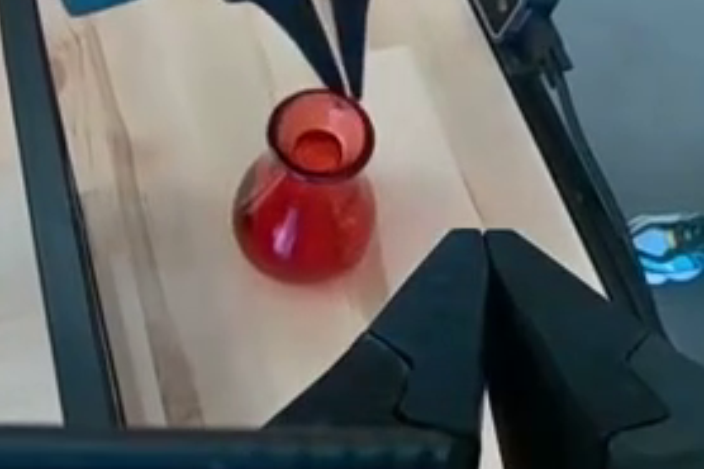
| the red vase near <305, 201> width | 2.4 inches |
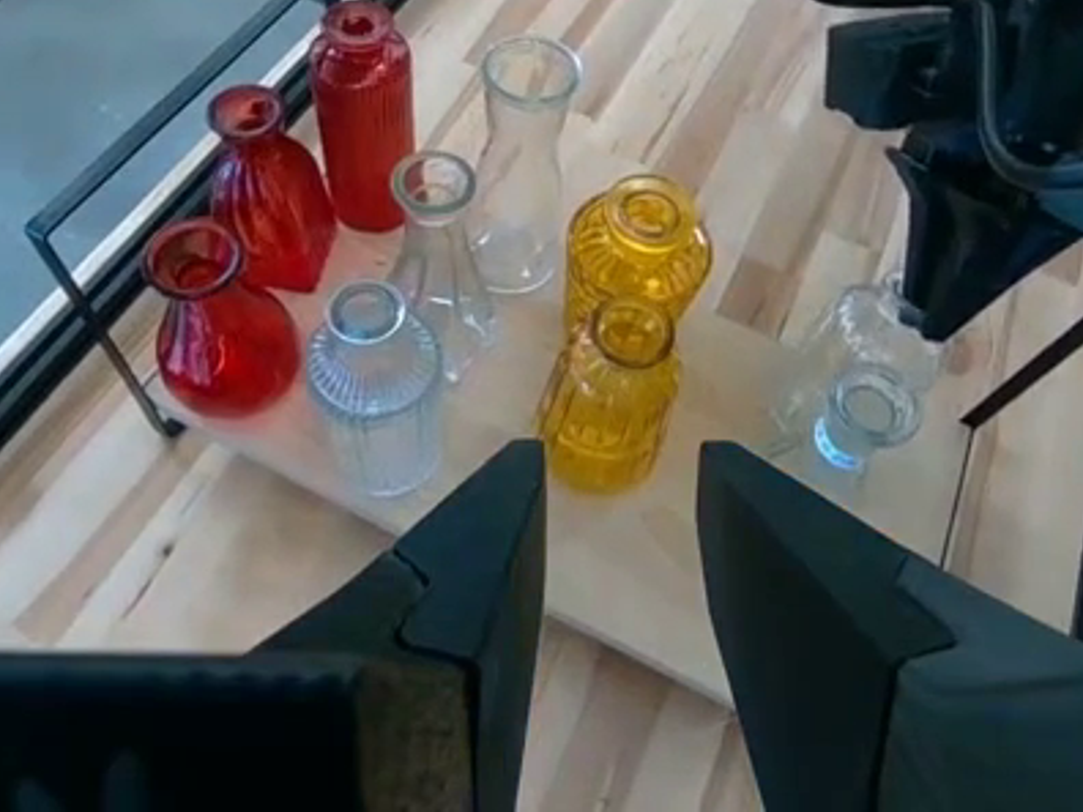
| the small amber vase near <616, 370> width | 2.2 inches |
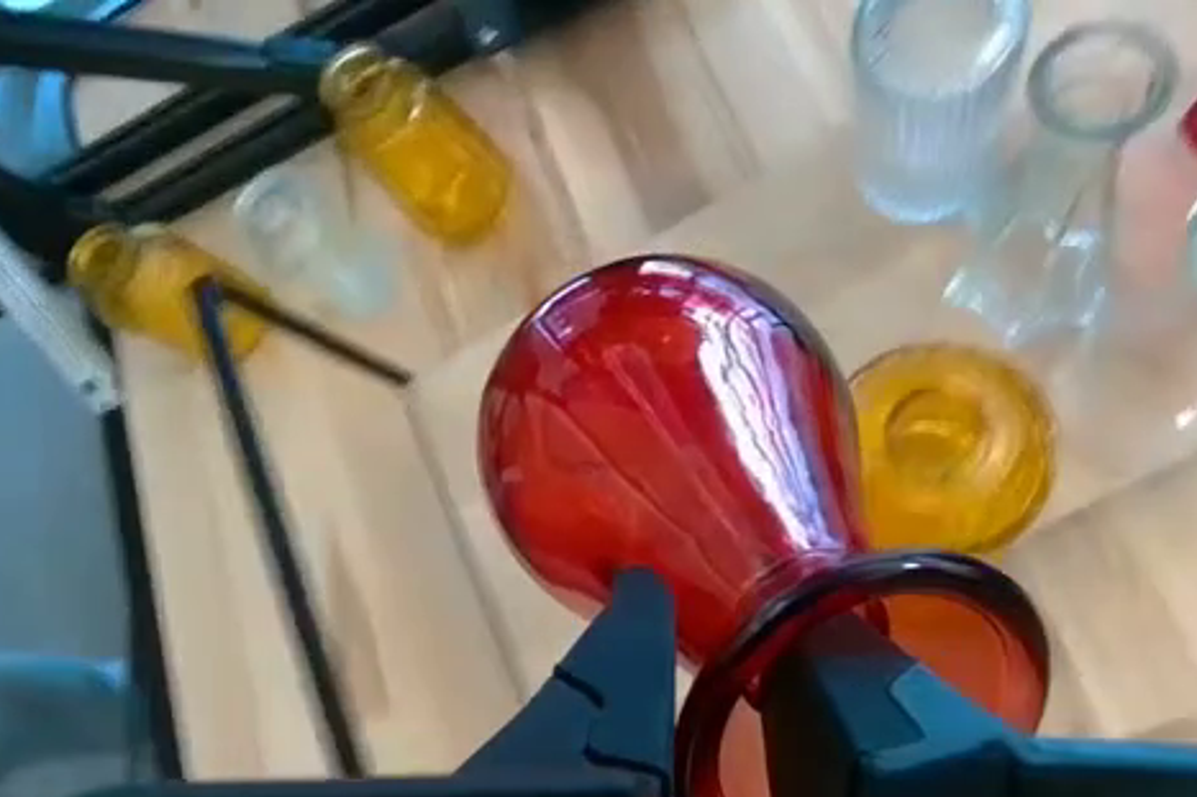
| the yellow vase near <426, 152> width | 2.2 inches |
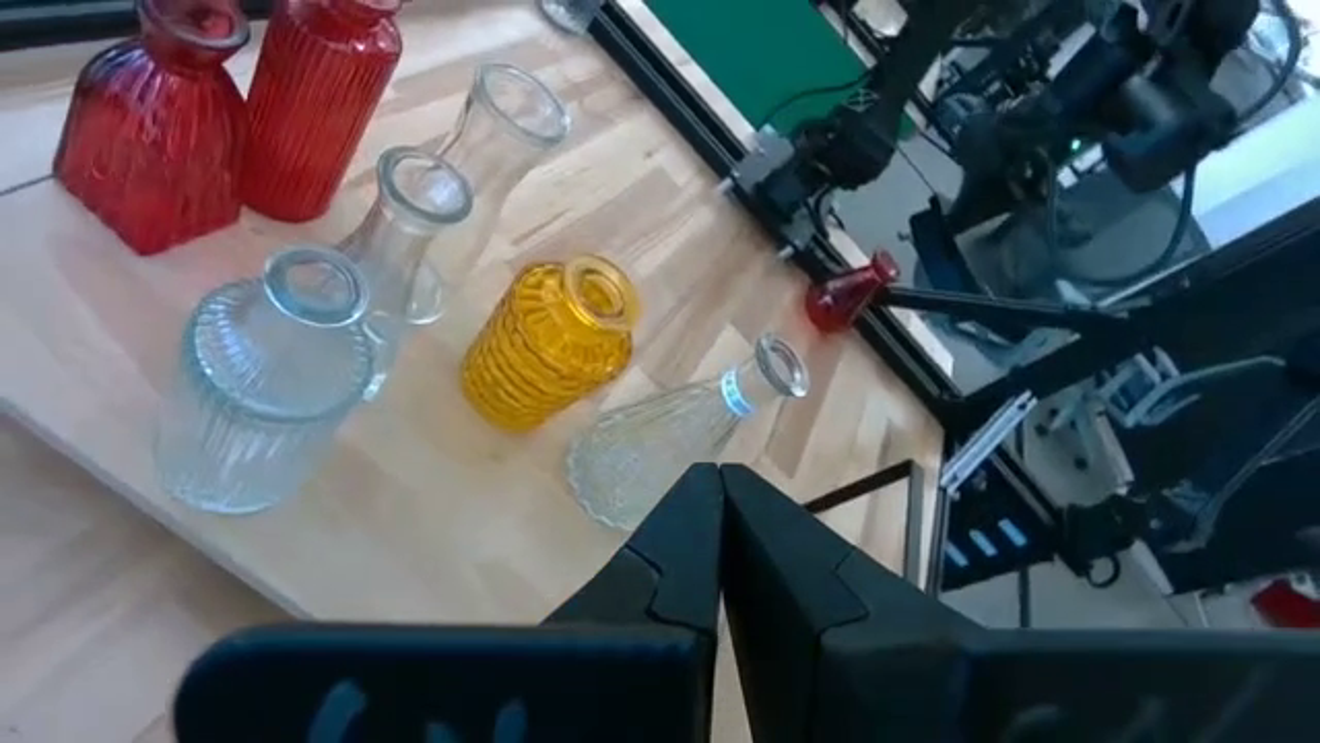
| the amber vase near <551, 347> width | 2.5 inches |
